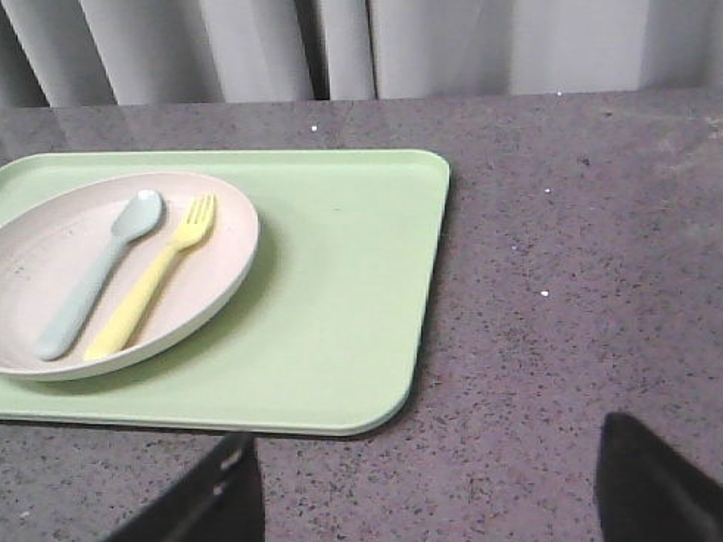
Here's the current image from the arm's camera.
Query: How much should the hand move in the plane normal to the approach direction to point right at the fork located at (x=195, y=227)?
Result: Left: 6.6 in / down: 3.1 in.
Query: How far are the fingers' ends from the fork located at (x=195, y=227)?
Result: 17.3 in.
